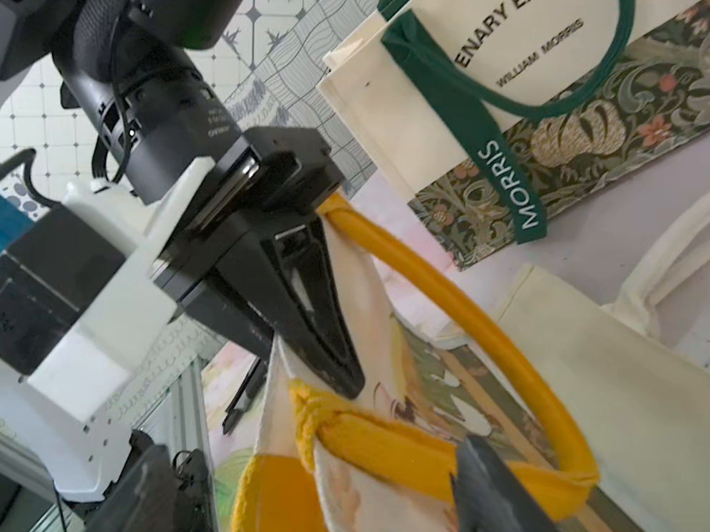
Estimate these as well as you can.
Operator: Please tell me the depth of the point at (64,264) as seen from the camera. In inches, please.
Robot: 5
Operator: Where along the depth axis is the point at (274,353), counting from the camera, in inches?
Robot: 8
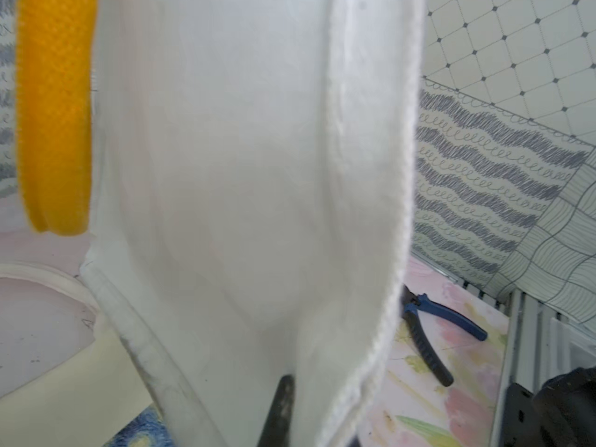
Operator: Please tell me the depth of the point at (511,82) as seen from the camera. In inches, please.
Robot: 18
Operator: Where along the depth axis is the point at (69,411), counting from the camera, in inches?
Robot: 12
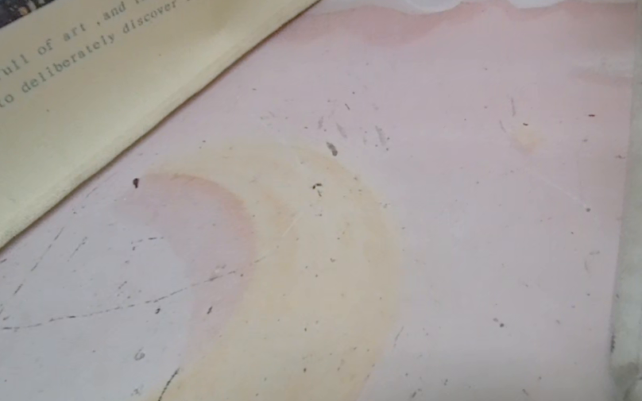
Operator: Please tell me the depth of the point at (116,186) as seen from the camera. In inches, please.
Robot: 11
Operator: Where along the depth axis is the point at (616,305), counting from the camera, in inches?
Robot: 7
